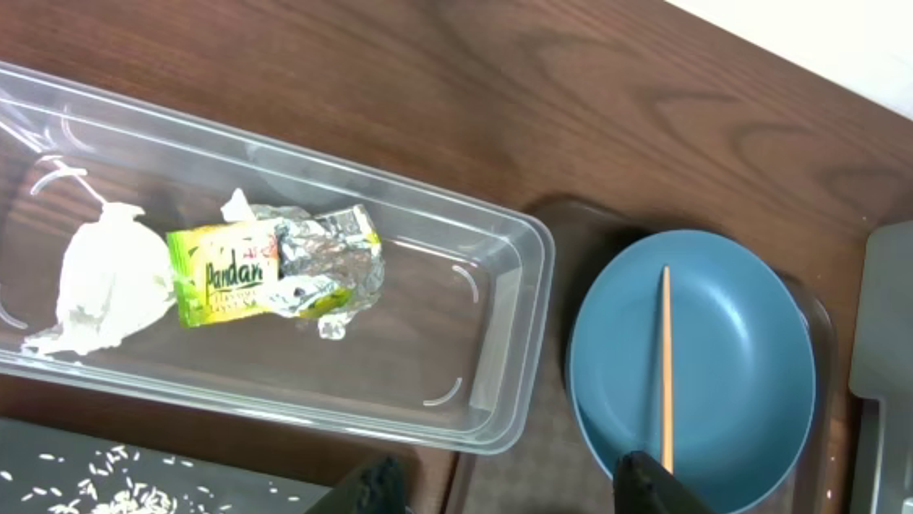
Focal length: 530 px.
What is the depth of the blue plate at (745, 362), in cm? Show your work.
True size ~ 18.6 cm
Edges: (576, 325), (812, 407)
Size in pixels = sqrt((812 - 576)**2 + (407 - 325)**2) = 250 px
Depth = focal length * true size / size in pixels = 530 * 18.6 / 250 = 39.4 cm
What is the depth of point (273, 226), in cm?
29.7
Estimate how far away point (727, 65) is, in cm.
48.1
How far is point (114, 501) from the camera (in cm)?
30.0
